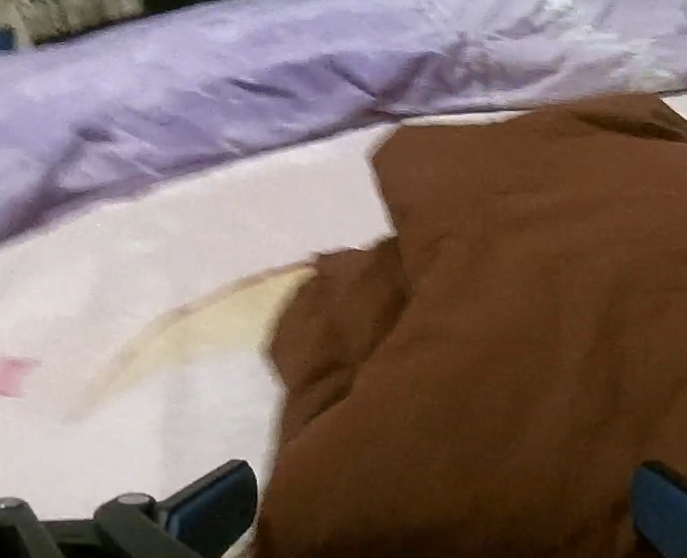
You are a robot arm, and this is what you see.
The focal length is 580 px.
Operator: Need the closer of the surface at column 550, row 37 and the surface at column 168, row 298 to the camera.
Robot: the surface at column 168, row 298
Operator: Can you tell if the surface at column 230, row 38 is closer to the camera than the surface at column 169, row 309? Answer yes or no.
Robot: no
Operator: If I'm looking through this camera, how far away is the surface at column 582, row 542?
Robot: 11.4 cm
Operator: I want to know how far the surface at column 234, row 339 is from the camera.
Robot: 32.7 cm
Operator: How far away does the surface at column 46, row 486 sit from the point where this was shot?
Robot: 25.4 cm
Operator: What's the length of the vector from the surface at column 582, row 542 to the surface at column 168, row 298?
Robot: 31.4 cm
